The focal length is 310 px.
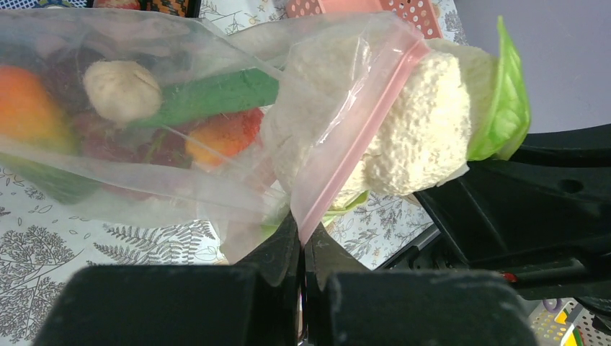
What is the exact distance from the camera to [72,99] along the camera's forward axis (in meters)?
0.288

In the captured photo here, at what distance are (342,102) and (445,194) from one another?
87 millimetres

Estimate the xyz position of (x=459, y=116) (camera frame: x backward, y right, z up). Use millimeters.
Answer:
(-121, 60, 23)

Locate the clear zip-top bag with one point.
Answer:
[144,181]

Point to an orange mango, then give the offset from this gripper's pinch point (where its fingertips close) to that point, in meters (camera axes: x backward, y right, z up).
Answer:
[25,108], offset (-0.125, -0.250, 0.079)

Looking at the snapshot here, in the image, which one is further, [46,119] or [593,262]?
[46,119]

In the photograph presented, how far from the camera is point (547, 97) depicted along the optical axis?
614 mm

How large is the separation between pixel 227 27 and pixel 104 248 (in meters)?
0.296

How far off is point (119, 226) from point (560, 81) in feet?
2.518

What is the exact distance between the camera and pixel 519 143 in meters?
0.135

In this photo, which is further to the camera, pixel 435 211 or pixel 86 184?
pixel 86 184

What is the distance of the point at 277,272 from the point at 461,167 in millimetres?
101

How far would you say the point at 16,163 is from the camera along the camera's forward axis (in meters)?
0.282

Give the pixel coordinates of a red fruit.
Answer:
(226,138)

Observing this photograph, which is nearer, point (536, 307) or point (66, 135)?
point (66, 135)

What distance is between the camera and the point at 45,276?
289 mm

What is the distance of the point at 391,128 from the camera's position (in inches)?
4.58

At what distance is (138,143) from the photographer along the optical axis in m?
0.298

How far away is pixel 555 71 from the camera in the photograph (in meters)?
0.587

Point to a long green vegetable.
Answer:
(217, 94)

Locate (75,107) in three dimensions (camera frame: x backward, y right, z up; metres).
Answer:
(-0.289, -0.219, 0.065)
